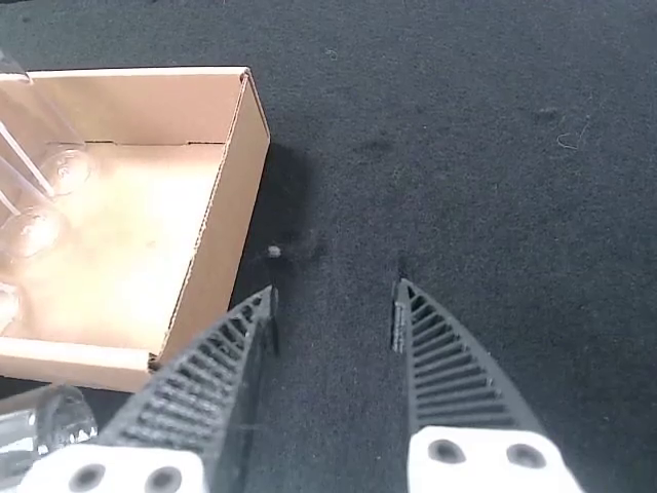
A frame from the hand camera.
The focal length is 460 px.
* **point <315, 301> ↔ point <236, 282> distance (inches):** 1.8
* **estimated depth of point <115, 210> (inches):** 11.2
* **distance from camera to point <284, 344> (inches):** 9.0
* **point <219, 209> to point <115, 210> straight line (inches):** 4.0
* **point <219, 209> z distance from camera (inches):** 8.7
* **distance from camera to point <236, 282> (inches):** 9.9
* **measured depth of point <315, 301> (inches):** 9.4
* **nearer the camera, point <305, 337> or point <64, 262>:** point <305, 337>
